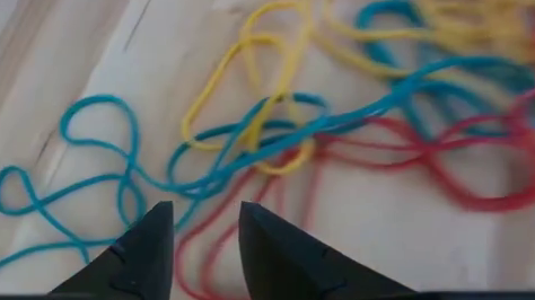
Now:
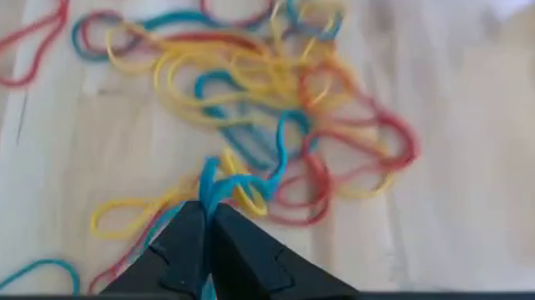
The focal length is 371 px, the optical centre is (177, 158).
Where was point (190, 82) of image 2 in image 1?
[352, 10]
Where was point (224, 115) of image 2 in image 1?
[387, 58]
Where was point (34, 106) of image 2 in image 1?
[153, 13]
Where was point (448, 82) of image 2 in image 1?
out of view
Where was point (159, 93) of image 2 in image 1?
[306, 18]
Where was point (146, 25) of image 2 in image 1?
out of view
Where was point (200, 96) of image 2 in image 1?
[362, 29]
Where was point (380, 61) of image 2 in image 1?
out of view
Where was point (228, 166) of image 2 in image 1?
[379, 127]
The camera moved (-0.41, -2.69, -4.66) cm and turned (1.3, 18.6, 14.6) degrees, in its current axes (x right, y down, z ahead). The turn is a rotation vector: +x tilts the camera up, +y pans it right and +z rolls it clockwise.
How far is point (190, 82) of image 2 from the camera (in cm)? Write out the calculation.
In image 1: (352, 10)
Lens distortion: small
Corrected for the turn = (352, 10) rotated by (-1.3, -18.6, -14.6) degrees = (184, 9)
Parallax in y = 9 − 82 = -73 px
Pixels from centre = 9 − 158 = -149 px
Depth = (focal length × move down − pixels from centre × move ahead) / parallax = (371 × (-2.69) − (-149) × (-4.66)) / (-73) = (-997.99 − 694.34) / (-73) = -1692.33 / (-73) = 23.2 cm
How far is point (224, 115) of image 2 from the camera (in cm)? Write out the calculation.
In image 1: (387, 58)
Lens distortion: small
Corrected for the turn = (387, 58) rotated by (-1.3, -18.6, -14.6) degrees = (223, 47)
Parallax in y = 47 − 115 = -68 px
Pixels from centre = 47 − 158 = -111 px
Depth = (focal length × move down − pixels from centre × move ahead) / parallax = (371 × (-2.69) − (-111) × (-4.66)) / (-68) = (-997.99 − 517.26) / (-68) = -1515.25 / (-68) = 22.3 cm
